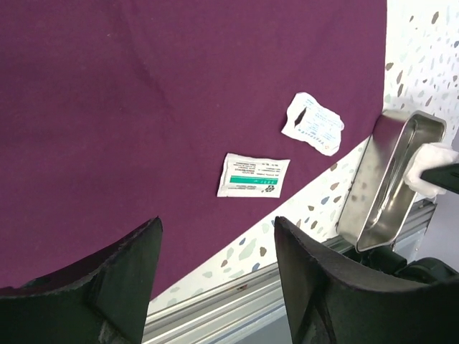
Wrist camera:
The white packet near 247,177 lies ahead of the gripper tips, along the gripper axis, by 12.1 centimetres.
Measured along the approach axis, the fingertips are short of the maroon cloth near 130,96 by 10.5 centimetres.
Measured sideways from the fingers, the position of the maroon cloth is 7.0 centimetres left.
